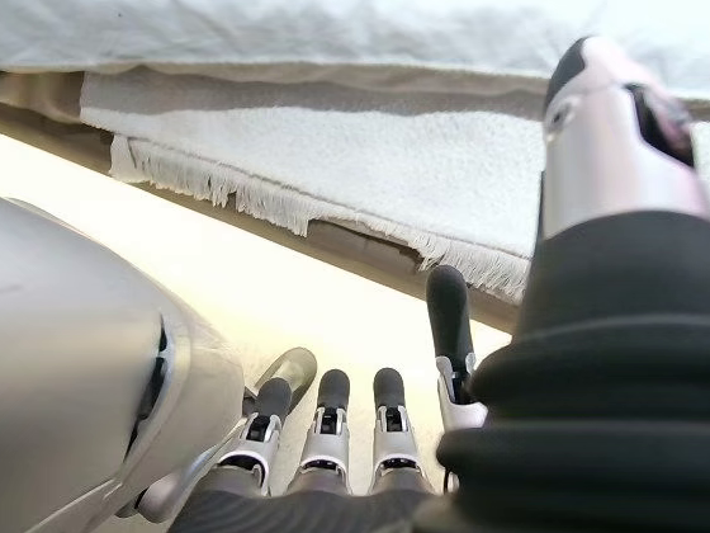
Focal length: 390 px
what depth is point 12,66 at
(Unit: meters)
0.347 m

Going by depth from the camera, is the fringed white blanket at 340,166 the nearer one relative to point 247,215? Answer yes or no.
yes

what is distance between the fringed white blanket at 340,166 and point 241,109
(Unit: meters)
0.103 m

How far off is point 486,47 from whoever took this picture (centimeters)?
29.2 cm

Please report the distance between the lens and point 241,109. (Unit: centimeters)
36.6 cm

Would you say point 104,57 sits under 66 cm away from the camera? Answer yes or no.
yes

